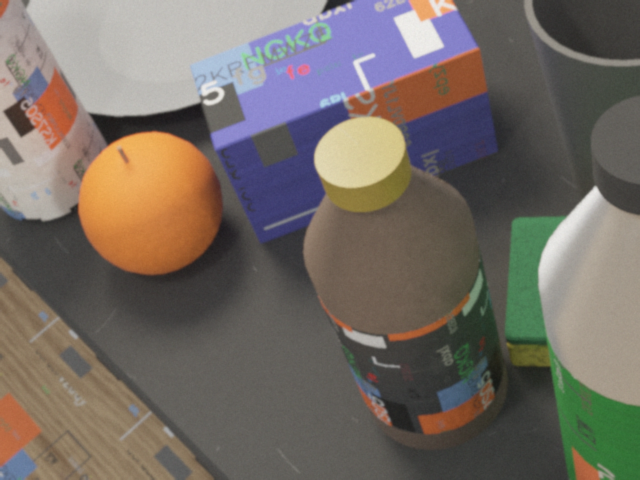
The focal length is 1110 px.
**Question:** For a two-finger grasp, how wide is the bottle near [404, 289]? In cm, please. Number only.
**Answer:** 6.0

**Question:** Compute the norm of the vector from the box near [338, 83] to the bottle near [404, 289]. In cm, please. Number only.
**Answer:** 15.5

